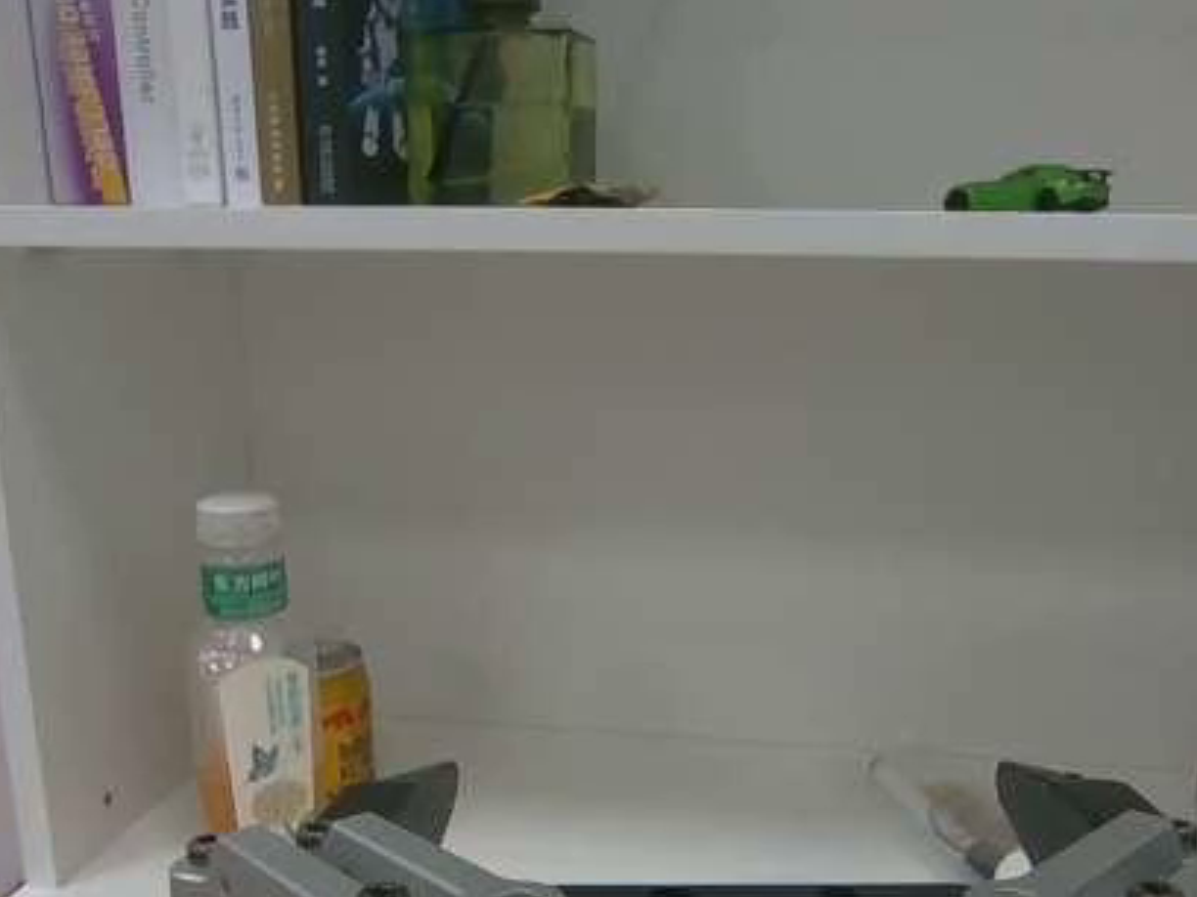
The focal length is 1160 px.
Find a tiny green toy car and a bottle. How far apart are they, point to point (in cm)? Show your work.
Tiny green toy car: pixel (1048, 183), depth ~ 54.3 cm
Bottle: pixel (250, 696), depth ~ 57.1 cm
Offset across the image ~ 45.8 cm
Depth offset = 57.1 - 54.3 = 2.8 cm
Straight-line distance = sqrt(offset across the image**2 + depth offset**2) = sqrt(45.8**2 + 2.8**2) = 45.9 cm
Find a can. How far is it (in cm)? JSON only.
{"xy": [344, 687], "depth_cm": 66.7}
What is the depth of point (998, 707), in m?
0.75
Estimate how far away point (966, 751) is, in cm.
75.8
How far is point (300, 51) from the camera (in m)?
0.53
